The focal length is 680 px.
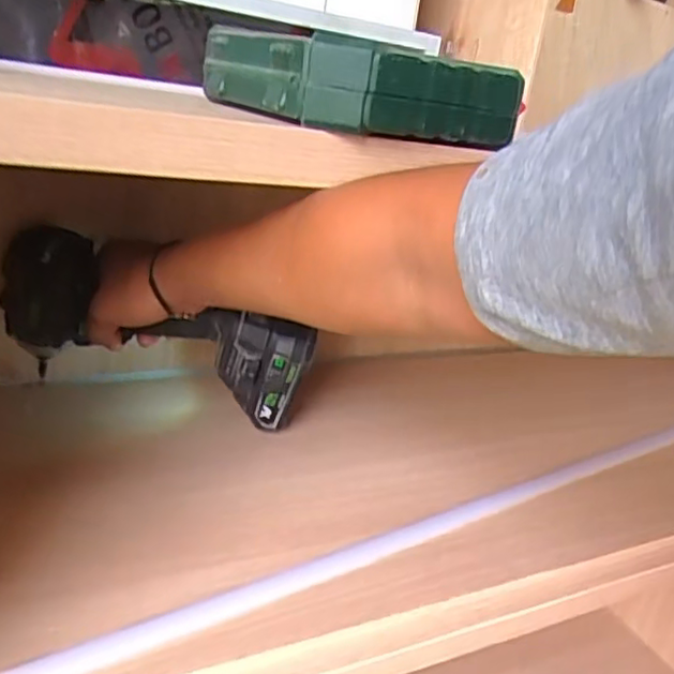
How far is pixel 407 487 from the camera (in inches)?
21.51

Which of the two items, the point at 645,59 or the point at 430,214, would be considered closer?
the point at 430,214

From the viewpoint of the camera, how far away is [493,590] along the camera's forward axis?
0.447 meters

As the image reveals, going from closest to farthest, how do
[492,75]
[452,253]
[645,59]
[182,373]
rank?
1. [452,253]
2. [492,75]
3. [182,373]
4. [645,59]

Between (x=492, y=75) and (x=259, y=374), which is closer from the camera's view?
(x=492, y=75)

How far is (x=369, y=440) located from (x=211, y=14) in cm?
43.8

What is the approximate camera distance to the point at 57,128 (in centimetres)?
28.8

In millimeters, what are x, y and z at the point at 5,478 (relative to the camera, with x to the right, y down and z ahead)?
(-233, 99, 499)

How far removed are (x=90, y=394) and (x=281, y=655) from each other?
1.105 ft

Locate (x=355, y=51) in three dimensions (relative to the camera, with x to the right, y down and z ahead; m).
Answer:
(0.009, -0.136, 0.317)

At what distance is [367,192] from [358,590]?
0.250 metres

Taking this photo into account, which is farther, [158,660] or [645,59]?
[645,59]

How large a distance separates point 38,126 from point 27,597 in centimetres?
26.5

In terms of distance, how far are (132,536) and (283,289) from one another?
208mm

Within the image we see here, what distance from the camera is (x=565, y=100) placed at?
0.957 m

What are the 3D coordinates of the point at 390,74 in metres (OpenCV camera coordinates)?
(0.027, -0.130, 0.329)

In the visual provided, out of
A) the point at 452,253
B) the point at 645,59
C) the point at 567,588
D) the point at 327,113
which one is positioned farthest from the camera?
the point at 645,59

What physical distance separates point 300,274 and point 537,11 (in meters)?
0.699

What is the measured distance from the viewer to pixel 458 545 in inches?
19.01

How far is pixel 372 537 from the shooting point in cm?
47.6

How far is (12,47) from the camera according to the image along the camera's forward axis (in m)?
0.645

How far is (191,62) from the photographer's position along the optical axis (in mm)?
731

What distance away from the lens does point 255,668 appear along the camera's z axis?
0.374 m
